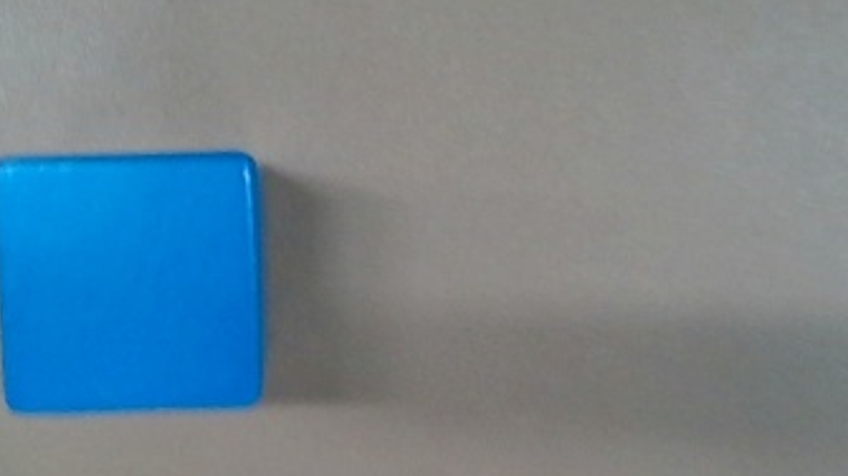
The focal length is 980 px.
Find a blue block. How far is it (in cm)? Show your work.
Pixel: (130, 251)
Edges: (125, 155), (132, 408)
Span in the image = √((132 − 125)² + (408 − 155)²) = 253 px
Physical span ≈ 4.8 cm
Depth = focal length × physical span / span in the image = 980 × 4.8 / 253 = 18.6 cm
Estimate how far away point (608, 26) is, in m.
0.227
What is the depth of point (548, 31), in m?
0.227
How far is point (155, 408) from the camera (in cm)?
18.8
